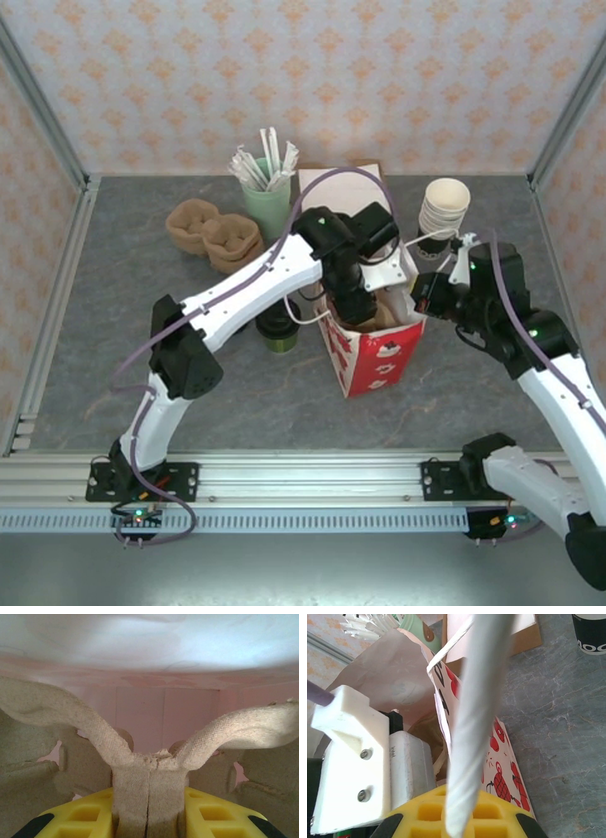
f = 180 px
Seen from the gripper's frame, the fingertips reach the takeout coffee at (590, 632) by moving 19 centimetres right, 8 centimetres up and 22 centimetres forward.
